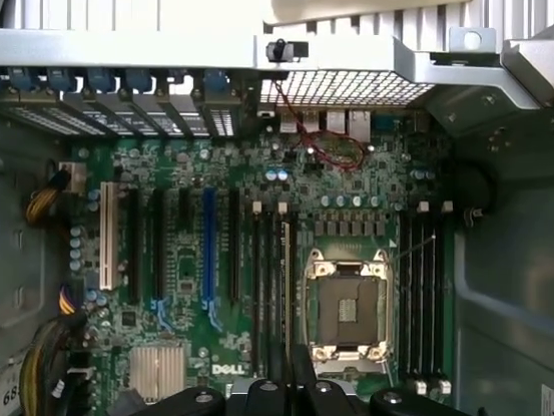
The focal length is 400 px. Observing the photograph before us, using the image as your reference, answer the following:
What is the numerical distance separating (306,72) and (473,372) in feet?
0.896

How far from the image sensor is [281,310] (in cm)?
33.0

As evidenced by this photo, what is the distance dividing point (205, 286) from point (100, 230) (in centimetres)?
9.5

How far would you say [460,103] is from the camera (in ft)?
0.821

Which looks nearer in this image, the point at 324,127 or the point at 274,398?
the point at 274,398

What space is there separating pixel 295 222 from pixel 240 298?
0.078 metres

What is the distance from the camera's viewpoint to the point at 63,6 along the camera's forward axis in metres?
0.335

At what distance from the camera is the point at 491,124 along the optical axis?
0.814 ft

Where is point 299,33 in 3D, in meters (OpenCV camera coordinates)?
(0.020, -0.158, 0.358)

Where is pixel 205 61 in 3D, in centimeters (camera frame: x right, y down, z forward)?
(-3.3, -6.7, 17.8)

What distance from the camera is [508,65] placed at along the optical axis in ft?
0.668

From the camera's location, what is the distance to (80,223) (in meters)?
0.319

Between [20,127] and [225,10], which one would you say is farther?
[225,10]

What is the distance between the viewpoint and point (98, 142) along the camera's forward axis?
321 mm

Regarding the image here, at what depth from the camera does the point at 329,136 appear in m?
0.331

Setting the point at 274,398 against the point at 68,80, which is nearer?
the point at 274,398

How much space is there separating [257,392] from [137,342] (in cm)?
25.2

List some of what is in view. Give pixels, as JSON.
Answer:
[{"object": "ram", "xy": [287, 294]}]
